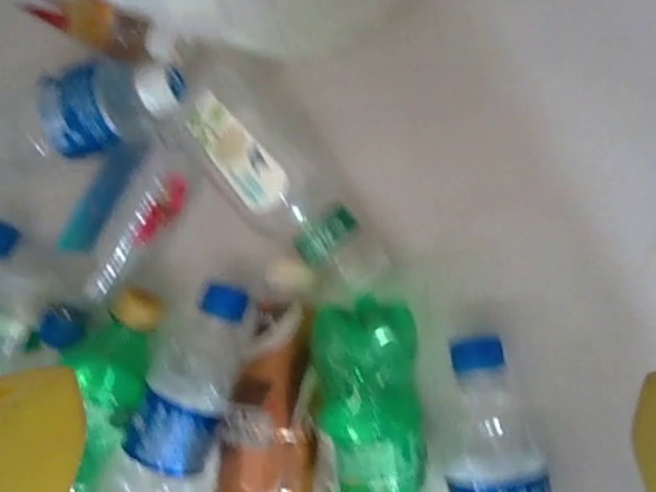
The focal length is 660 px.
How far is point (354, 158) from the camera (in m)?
0.43
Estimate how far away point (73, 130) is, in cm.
42.1
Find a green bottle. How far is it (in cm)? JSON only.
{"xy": [108, 361], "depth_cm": 41.1}
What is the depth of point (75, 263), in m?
0.44
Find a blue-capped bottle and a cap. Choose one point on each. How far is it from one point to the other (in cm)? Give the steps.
Blue-capped bottle: at (495, 469), depth: about 34.5 cm
Cap: at (474, 353), depth: about 36.5 cm
Offset in the image plane: about 5.7 cm
Depth offset = 36.5 - 34.5 = 2.0 cm
Total distance = sqrt(offset in the image plane^2 + depth offset^2) = sqrt(5.7^2 + 2.0^2) = 6.0 cm
